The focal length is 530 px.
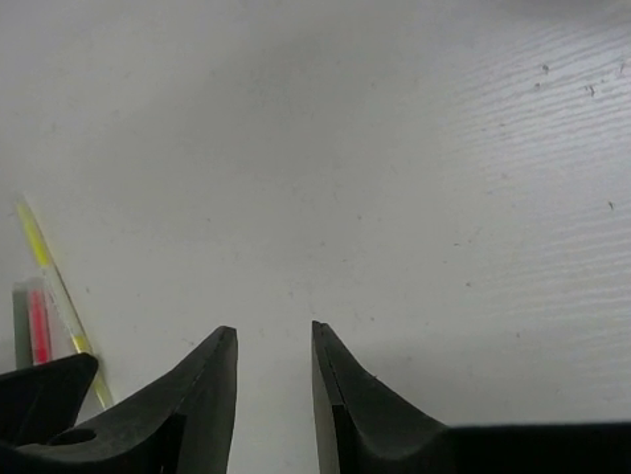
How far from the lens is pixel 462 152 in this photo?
223mm

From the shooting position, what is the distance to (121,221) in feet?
0.964

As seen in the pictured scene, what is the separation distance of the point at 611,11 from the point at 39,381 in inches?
12.08

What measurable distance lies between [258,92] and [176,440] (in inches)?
8.37

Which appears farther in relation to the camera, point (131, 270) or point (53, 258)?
point (53, 258)

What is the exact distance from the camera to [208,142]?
0.889 feet

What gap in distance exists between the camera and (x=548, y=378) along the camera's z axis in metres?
0.210

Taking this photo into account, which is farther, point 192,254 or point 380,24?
point 192,254

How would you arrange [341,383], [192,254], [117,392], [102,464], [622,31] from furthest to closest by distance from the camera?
[117,392], [192,254], [622,31], [341,383], [102,464]

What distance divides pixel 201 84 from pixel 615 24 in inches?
7.25

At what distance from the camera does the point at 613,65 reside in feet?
0.664

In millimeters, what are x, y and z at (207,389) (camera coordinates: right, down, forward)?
(-20, 29, 95)

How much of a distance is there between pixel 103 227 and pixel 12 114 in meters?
0.105

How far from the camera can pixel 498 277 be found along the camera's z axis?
21.7 cm

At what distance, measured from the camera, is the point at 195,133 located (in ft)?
0.899

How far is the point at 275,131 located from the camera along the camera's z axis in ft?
0.840

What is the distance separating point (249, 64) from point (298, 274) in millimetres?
106

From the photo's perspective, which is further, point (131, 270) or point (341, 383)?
point (131, 270)

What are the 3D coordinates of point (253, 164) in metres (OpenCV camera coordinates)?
(-0.031, -0.036, 0.261)

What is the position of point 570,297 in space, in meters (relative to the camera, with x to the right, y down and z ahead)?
(0.100, 0.024, 0.207)

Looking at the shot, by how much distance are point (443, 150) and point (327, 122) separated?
55 mm

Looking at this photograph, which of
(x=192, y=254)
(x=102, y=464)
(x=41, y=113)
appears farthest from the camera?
(x=41, y=113)

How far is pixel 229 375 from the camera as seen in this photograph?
0.422 ft
